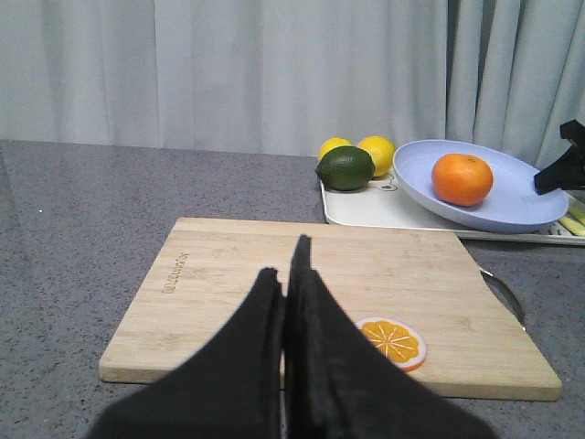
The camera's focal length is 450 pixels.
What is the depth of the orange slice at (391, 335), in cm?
35.9
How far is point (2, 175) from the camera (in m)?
0.67
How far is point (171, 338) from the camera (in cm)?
34.3
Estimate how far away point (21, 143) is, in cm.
82.1
